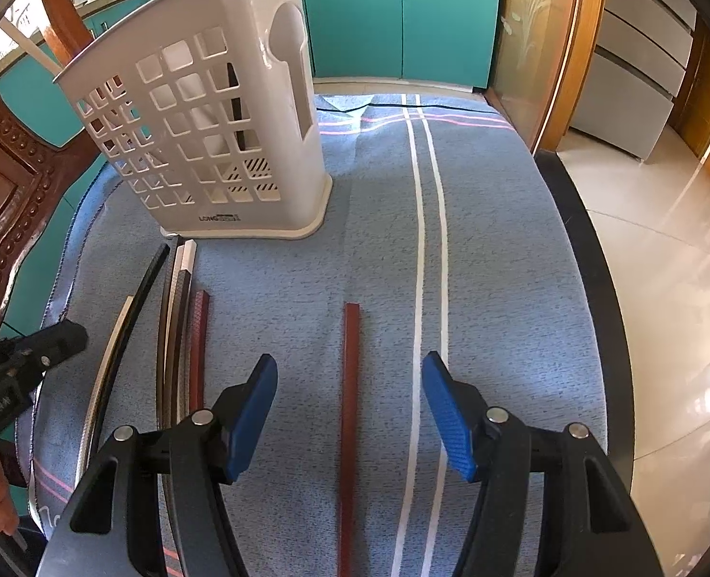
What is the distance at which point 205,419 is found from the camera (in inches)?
2.76

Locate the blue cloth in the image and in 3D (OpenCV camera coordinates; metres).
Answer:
[500,260], at (0.079, -0.015, 0.147)

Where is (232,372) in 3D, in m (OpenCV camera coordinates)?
(-0.061, 0.042, 0.134)

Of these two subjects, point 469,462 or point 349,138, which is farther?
point 349,138

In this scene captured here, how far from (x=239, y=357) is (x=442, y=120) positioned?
0.23 meters

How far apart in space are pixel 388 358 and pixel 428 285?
0.140 ft

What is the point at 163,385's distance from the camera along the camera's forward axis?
0.13 m

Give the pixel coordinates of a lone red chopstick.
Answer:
(351, 380)

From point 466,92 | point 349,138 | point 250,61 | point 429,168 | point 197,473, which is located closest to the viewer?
point 197,473

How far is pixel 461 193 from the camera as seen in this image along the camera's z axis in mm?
171

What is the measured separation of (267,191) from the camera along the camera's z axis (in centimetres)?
14.5

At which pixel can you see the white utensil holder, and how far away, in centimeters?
(203, 135), 11.2 centimeters

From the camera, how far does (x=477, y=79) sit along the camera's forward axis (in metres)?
1.03

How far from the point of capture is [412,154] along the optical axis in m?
0.19

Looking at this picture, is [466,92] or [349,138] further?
[466,92]

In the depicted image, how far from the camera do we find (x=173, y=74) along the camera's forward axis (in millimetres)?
80

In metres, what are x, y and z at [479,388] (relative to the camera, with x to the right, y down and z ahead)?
(0.055, 0.044, 0.117)

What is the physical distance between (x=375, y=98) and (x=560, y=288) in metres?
0.23

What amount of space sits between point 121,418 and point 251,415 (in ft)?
0.39

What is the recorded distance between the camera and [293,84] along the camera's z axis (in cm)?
11.7
